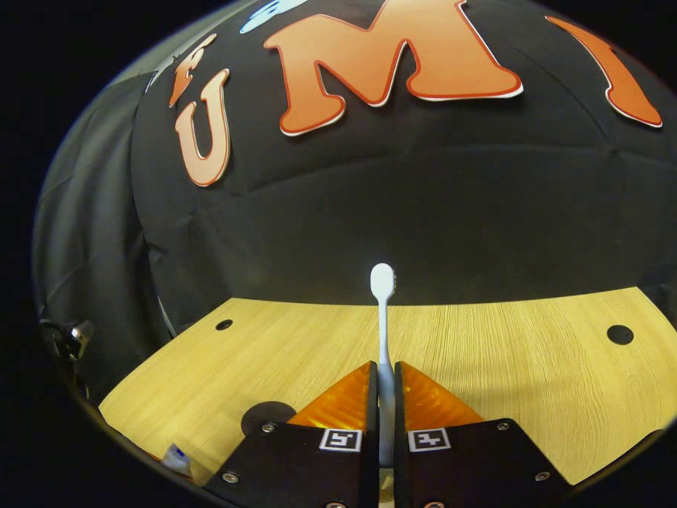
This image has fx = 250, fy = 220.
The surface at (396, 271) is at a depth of 407 mm.
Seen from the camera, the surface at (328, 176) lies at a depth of 361 mm.
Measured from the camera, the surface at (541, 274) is 283 mm away.
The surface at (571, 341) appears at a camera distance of 197 mm.
